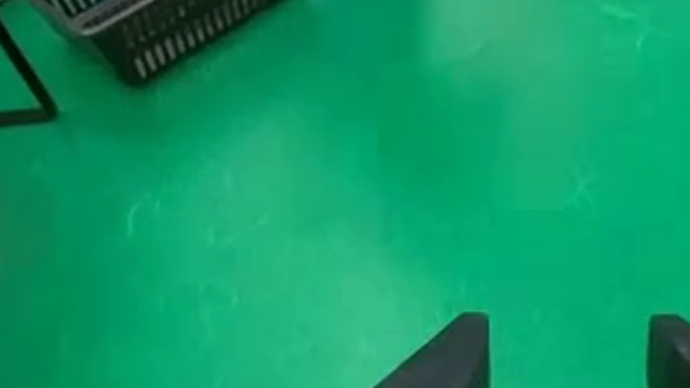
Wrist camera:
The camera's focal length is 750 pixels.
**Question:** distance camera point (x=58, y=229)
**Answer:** From the lens, point (x=58, y=229) is about 41.0 centimeters away.

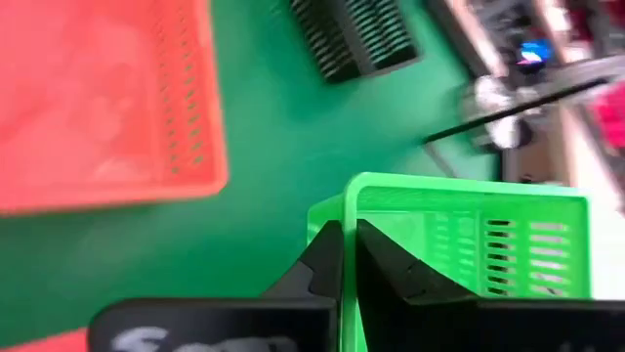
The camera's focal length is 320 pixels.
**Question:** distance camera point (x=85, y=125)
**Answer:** From the lens, point (x=85, y=125) is about 16.2 centimeters away.

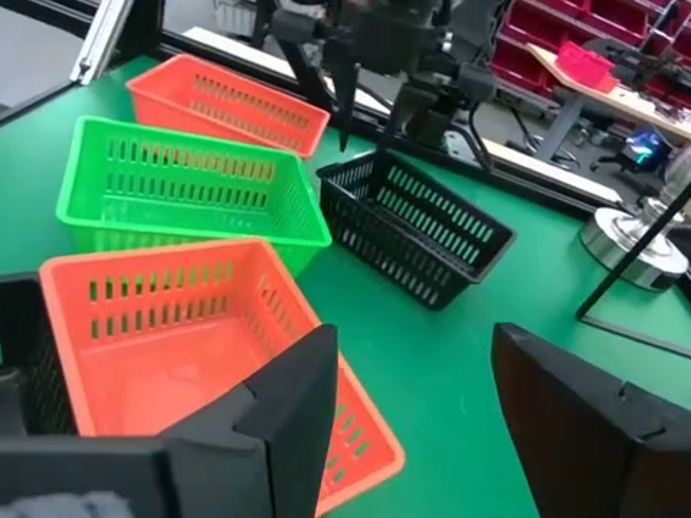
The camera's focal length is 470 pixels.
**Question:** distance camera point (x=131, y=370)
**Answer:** From the lens, point (x=131, y=370) is about 24.7 centimeters away.

